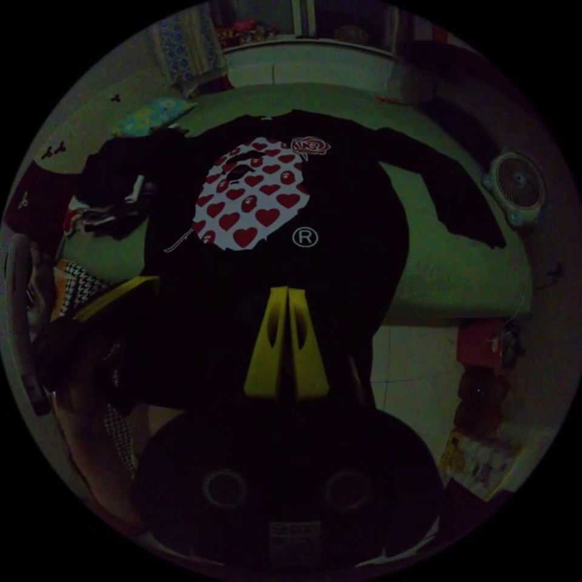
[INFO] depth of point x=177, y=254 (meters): 0.337
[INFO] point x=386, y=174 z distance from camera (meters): 0.328
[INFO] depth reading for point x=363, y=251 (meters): 0.306
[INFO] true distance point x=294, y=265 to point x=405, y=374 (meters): 1.019
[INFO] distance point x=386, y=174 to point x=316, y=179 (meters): 0.184
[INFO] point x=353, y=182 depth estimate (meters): 0.340
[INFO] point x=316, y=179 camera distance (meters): 0.355
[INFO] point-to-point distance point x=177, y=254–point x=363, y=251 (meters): 0.407
